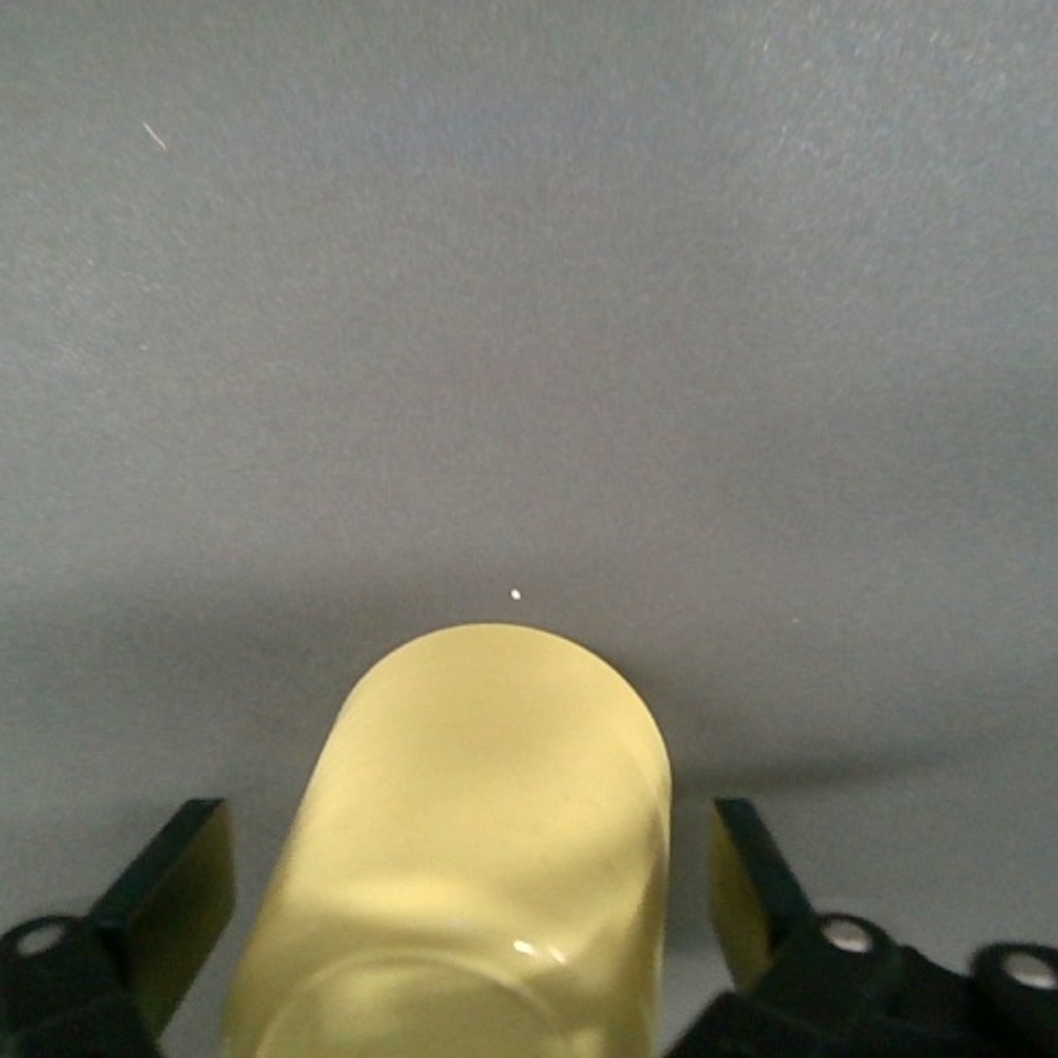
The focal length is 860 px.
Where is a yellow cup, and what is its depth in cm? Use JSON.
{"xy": [466, 902], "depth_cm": 10.6}
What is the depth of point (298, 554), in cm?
18.1
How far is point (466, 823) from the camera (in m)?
0.12
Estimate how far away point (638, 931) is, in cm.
11.9
